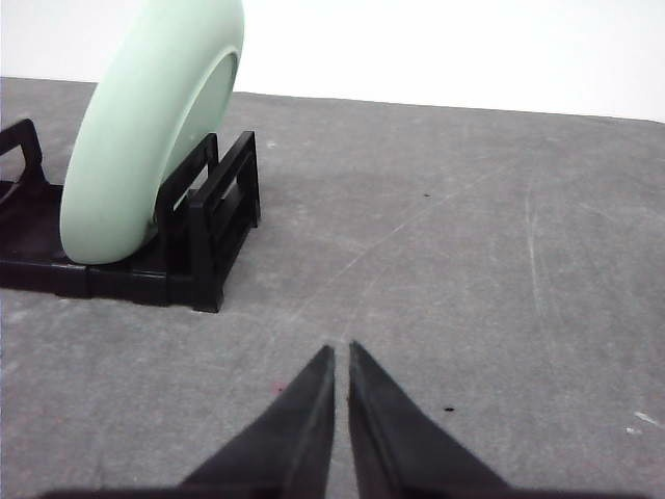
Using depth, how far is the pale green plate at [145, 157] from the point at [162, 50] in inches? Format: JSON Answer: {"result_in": 1.9}
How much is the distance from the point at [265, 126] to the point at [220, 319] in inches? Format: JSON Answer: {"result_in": 13.8}
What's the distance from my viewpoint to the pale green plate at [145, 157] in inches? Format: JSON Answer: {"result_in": 8.9}
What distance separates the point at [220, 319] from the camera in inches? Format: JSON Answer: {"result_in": 11.6}
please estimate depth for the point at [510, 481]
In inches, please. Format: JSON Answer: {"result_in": 8.5}
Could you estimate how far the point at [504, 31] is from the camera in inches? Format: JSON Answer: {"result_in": 24.7}
